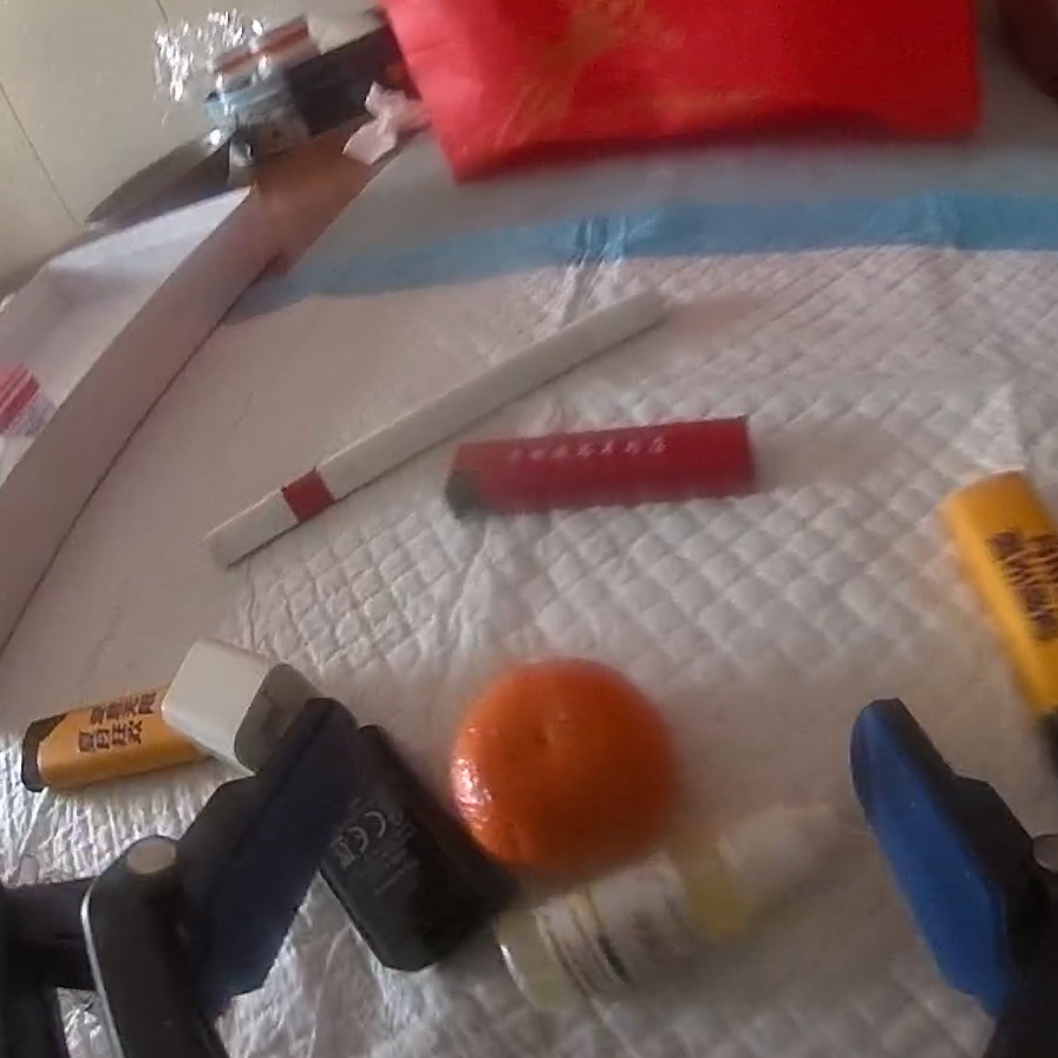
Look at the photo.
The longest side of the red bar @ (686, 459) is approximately three inches.
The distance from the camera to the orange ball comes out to four inches.
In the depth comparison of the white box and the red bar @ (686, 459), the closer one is the red bar.
